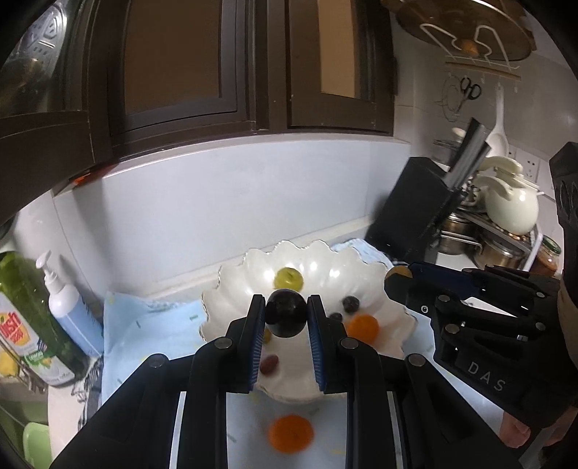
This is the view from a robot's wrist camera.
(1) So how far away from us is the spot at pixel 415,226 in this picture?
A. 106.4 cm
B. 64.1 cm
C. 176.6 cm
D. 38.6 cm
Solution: D
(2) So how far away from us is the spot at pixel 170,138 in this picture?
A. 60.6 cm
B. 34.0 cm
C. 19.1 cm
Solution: B
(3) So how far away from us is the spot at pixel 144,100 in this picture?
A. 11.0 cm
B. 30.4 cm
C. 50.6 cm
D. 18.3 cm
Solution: B
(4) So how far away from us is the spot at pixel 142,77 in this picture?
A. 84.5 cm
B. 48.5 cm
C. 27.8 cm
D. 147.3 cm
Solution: C
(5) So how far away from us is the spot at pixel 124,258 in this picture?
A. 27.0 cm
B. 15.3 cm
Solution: A
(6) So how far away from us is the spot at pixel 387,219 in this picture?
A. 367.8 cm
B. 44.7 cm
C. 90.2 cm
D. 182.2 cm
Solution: B
